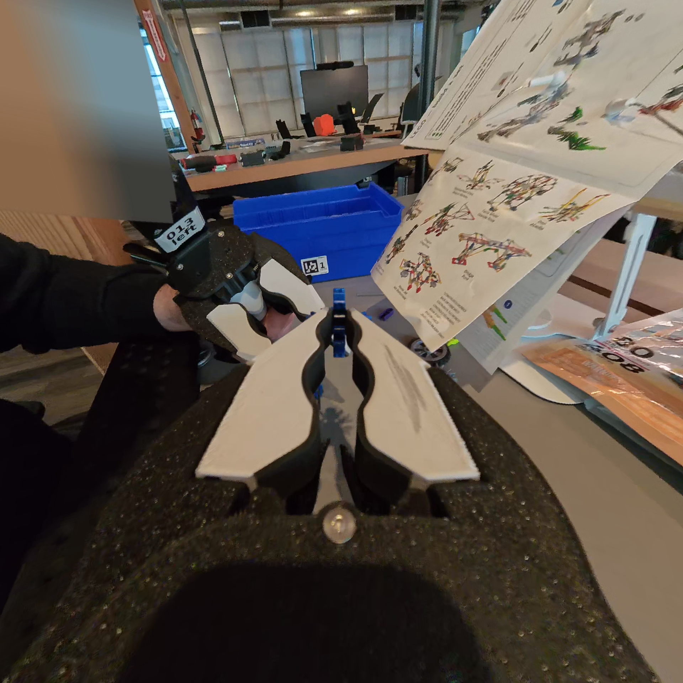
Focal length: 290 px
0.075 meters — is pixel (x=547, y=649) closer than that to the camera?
yes

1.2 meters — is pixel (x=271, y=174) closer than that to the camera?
yes

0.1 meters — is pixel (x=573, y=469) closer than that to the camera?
no

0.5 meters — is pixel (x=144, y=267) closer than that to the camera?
yes

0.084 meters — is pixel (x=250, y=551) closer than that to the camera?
yes

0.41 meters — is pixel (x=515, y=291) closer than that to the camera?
yes

